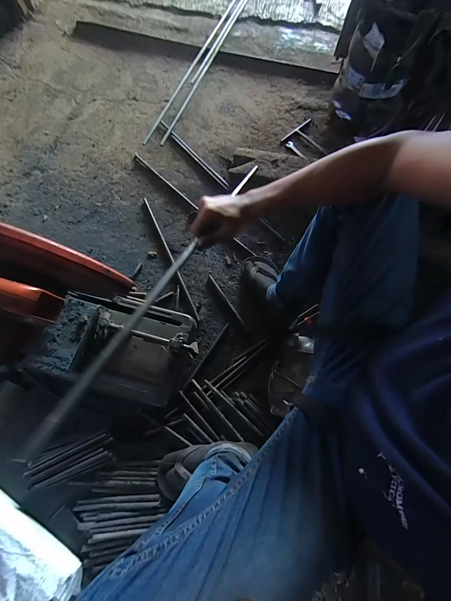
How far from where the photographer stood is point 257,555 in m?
0.296

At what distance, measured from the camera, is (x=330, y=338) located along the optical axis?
0.469m

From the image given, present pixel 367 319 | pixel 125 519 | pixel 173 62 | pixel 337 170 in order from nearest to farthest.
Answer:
pixel 337 170
pixel 367 319
pixel 125 519
pixel 173 62

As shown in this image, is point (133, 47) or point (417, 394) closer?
point (417, 394)

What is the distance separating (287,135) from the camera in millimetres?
1016

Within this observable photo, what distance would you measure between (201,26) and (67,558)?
6.779 feet

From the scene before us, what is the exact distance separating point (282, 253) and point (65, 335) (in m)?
0.697

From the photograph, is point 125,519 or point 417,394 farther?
point 125,519

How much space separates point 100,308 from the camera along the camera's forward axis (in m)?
0.700

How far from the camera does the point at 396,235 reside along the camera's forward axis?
16.33 inches

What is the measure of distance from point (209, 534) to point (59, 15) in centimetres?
207.5

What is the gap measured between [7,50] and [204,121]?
1.043 m

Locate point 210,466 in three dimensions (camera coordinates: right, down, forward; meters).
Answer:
(-0.031, 0.345, 0.535)

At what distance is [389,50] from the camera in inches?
29.19

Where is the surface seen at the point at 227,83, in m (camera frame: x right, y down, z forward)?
(0.009, -0.933, 1.111)

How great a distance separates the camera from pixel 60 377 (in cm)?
69.1

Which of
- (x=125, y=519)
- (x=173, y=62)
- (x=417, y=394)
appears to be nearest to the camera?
(x=417, y=394)

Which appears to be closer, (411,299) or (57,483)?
(411,299)

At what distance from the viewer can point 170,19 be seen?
50.56 inches

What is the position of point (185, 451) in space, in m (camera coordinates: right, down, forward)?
(-0.100, 0.380, 0.649)

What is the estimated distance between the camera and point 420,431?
0.687ft

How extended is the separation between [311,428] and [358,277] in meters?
0.270

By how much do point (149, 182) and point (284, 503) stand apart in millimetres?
997
